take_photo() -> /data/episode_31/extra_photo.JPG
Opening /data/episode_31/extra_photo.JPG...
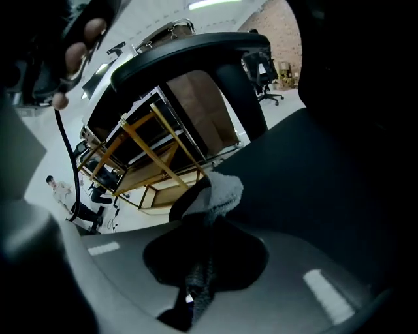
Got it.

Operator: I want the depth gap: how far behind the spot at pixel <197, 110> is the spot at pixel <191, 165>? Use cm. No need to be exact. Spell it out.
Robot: Twenty-six centimetres
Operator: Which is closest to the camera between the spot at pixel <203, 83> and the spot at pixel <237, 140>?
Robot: The spot at pixel <203, 83>
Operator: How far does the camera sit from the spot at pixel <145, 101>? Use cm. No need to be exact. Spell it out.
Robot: Forty-eight centimetres
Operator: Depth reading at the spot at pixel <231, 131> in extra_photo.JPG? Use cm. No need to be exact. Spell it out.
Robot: Seventy-one centimetres
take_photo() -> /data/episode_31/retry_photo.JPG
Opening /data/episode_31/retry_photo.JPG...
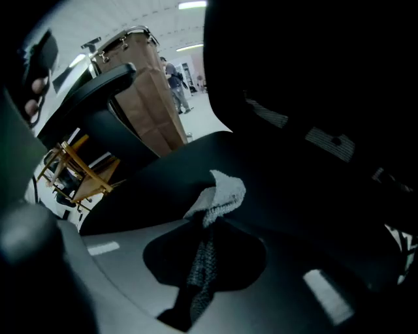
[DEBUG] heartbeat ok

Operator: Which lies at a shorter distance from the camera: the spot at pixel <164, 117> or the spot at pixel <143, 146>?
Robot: The spot at pixel <143, 146>
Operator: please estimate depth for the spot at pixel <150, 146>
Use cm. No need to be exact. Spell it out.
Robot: Sixty-four centimetres
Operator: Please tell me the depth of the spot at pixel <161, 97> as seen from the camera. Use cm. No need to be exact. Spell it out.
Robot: Forty-seven centimetres
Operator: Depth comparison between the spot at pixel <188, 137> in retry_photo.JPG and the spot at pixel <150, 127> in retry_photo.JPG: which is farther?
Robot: The spot at pixel <188, 137> in retry_photo.JPG
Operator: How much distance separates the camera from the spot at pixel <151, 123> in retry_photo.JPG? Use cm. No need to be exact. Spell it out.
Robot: Fifty-five centimetres
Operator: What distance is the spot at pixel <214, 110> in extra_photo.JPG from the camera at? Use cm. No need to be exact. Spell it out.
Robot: Fifty-nine centimetres
